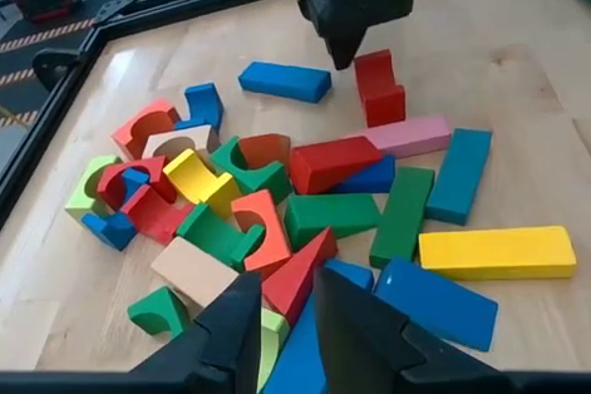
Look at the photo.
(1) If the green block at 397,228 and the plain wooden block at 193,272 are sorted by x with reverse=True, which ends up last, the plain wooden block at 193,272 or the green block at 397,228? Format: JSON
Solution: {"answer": "the plain wooden block"}
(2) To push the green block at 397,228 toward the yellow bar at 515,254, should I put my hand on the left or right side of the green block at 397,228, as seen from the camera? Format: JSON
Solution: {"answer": "left"}
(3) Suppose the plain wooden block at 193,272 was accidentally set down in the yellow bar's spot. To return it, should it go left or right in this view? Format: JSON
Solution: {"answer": "left"}
